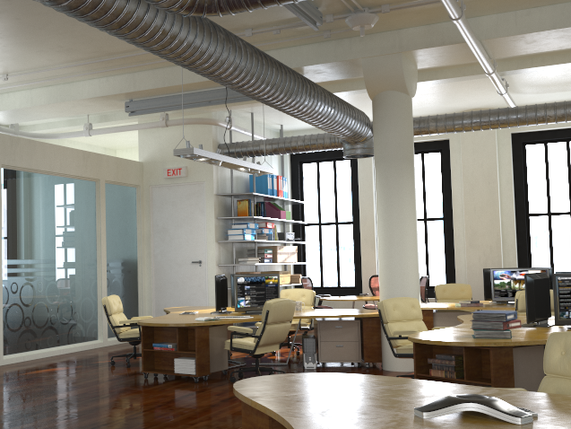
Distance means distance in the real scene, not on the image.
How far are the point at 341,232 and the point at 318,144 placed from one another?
9.62 m

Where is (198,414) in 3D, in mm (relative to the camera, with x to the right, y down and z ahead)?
(-845, 1941, 7715)

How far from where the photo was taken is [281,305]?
967 centimetres

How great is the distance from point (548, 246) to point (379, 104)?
1431cm

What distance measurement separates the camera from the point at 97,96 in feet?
40.4

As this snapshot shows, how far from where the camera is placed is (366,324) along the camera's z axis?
11172 mm

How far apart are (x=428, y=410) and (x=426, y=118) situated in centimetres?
1010

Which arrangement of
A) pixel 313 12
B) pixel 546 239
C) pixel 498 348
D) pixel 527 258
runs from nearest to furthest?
pixel 498 348, pixel 313 12, pixel 527 258, pixel 546 239

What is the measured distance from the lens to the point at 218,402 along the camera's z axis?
8.37 m

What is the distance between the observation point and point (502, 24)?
408 inches

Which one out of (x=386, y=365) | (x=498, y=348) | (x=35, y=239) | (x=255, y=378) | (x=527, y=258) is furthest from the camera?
(x=527, y=258)

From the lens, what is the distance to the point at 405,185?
36.1ft

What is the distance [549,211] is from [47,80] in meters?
10.3

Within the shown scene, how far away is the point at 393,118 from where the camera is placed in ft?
36.2

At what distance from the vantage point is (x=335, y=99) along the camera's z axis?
11253 mm

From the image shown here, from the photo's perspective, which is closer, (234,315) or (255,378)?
(255,378)

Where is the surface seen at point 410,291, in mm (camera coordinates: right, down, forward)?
(1590, 1007, 10933)

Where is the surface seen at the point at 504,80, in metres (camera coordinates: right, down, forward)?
(3.60, -2.26, 14.33)

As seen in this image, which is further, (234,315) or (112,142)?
(112,142)

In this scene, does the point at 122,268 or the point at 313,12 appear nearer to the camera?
the point at 313,12

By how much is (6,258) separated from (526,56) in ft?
27.5

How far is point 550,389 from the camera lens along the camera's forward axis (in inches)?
200

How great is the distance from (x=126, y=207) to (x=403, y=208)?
617 centimetres
